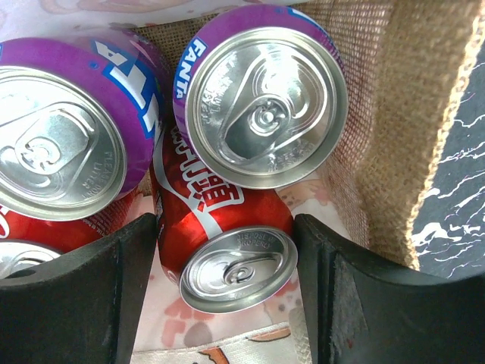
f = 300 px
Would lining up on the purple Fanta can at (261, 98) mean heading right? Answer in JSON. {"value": true}
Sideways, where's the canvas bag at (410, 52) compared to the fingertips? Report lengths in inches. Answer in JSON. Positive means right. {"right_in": 1.8}
